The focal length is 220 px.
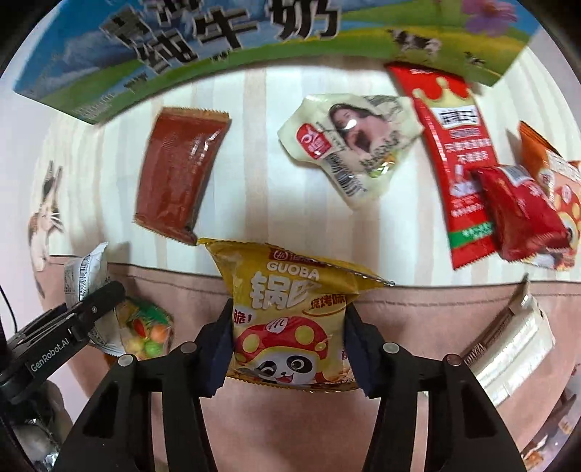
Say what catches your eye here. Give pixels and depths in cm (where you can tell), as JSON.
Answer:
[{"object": "yellow packet", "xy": [287, 320], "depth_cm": 9.8}, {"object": "pale pouch", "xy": [349, 142], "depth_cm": 8.9}, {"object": "brown packet", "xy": [178, 174], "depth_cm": 10.8}, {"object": "milk carton", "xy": [225, 40]}]

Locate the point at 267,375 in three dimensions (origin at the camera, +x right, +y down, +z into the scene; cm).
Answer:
(-1.1, 6.7, 9.9)

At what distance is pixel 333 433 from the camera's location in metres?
0.12

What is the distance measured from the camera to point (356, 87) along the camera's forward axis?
90mm

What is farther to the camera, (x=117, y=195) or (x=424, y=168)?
(x=117, y=195)

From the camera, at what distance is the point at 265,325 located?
99 millimetres

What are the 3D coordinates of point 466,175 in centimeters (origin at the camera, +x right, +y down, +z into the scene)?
(8.9, -3.4, 8.2)

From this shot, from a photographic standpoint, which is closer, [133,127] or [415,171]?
[415,171]

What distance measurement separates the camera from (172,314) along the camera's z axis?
0.421 feet

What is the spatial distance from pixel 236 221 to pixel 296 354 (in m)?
0.07

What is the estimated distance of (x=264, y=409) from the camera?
129mm

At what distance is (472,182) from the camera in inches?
3.22

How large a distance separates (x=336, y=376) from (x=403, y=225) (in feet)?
0.27

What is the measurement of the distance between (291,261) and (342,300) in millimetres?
29

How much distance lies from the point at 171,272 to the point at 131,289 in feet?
0.17

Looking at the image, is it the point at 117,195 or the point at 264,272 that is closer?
the point at 264,272

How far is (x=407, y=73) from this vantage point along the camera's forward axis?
3.18 inches

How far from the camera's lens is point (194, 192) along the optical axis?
11.0 centimetres
